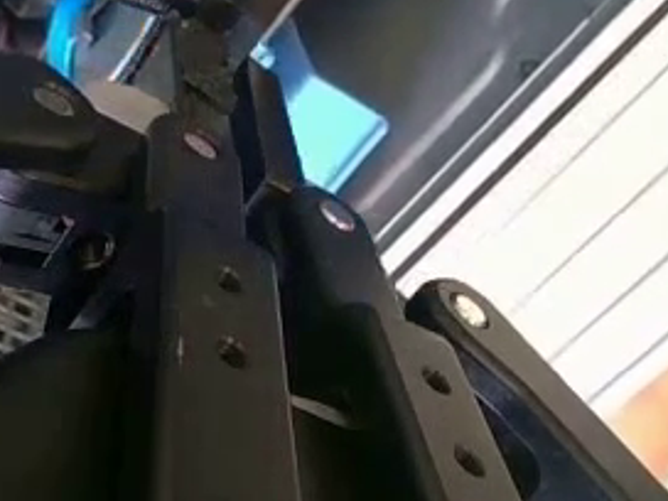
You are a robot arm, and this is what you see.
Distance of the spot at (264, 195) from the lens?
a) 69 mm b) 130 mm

b)

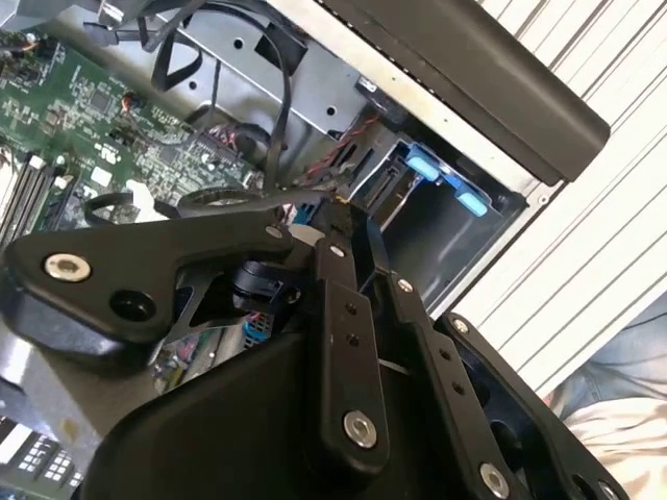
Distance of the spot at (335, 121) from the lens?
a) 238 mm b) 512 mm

a)

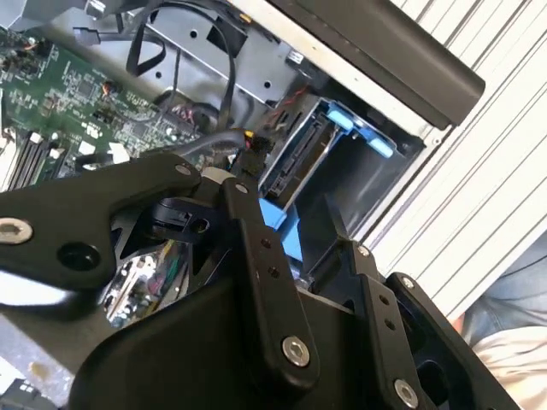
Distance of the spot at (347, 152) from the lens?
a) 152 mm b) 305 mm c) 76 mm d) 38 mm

b)

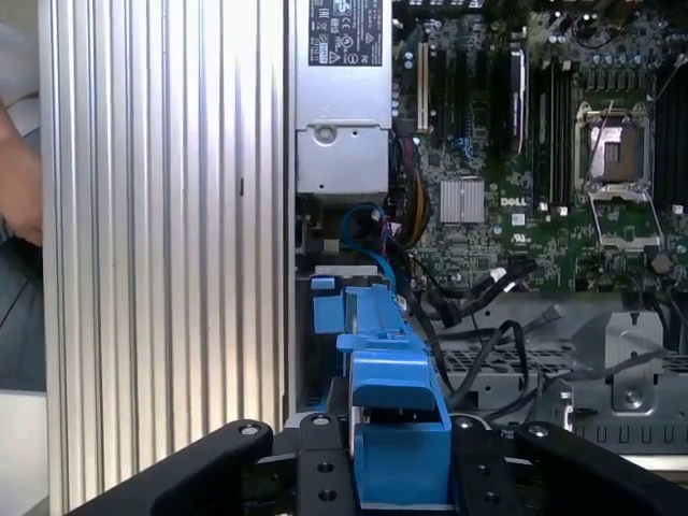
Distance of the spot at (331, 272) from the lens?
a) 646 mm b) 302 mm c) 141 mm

b)

